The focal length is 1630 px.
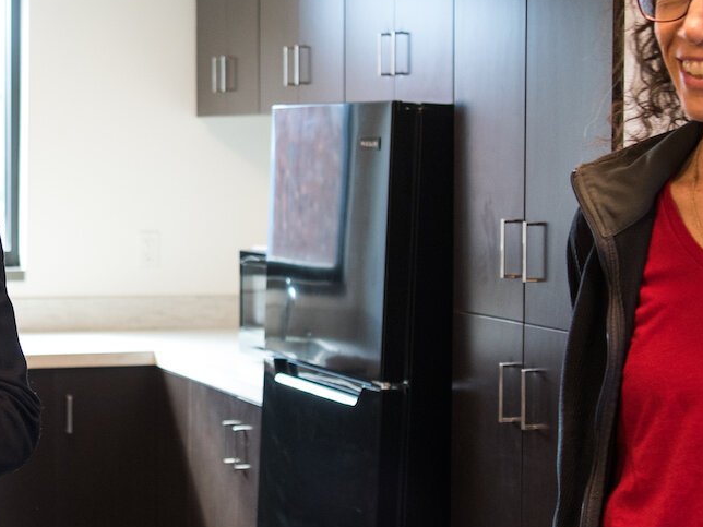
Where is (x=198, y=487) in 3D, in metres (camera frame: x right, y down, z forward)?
(-0.42, 0.62, 4.46)

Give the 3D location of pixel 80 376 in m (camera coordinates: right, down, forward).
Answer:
(-0.77, 0.32, 4.59)

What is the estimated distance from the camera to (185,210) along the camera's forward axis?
5.37 m

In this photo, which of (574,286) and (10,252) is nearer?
(574,286)

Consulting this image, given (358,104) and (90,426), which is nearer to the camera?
(358,104)

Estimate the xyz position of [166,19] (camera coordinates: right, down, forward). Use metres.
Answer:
(-0.61, -0.80, 5.34)

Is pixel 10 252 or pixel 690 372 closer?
pixel 690 372

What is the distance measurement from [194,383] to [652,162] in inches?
111

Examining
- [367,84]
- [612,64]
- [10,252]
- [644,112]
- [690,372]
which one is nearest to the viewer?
[690,372]

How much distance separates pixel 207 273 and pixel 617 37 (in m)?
2.95

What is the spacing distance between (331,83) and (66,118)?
49.6 inches

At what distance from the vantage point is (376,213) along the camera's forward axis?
10.2 ft

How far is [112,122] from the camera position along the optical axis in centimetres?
528

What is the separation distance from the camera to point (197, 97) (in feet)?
17.7

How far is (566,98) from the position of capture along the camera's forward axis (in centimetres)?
278

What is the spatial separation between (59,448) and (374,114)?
189 centimetres

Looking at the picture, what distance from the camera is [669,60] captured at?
5.52 ft

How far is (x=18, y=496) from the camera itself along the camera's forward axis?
14.9 feet

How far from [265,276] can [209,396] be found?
1.53ft

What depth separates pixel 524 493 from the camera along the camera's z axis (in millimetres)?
2887

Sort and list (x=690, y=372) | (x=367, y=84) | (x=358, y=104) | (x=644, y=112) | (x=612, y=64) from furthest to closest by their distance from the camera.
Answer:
(x=367, y=84)
(x=358, y=104)
(x=612, y=64)
(x=644, y=112)
(x=690, y=372)

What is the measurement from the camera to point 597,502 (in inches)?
65.3

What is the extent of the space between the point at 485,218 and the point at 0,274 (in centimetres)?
159
